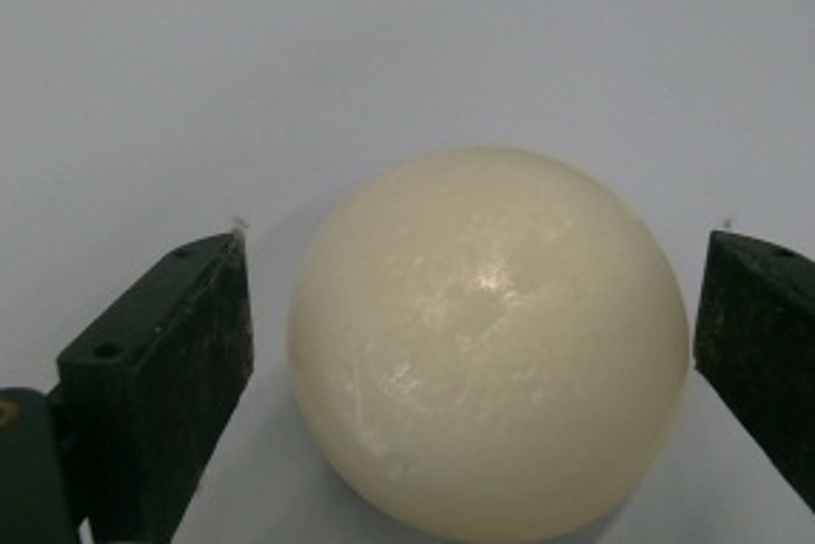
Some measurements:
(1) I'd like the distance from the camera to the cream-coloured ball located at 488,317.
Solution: 0.094 meters
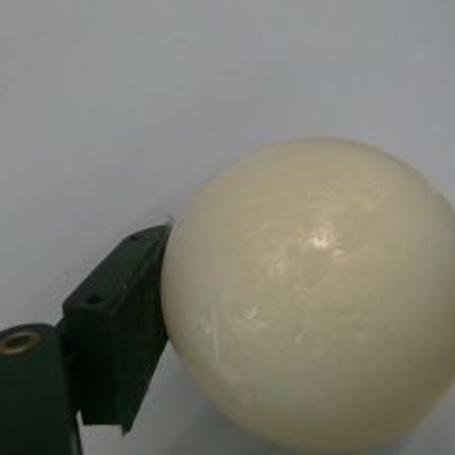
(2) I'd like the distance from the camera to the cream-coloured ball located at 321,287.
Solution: 0.069 meters
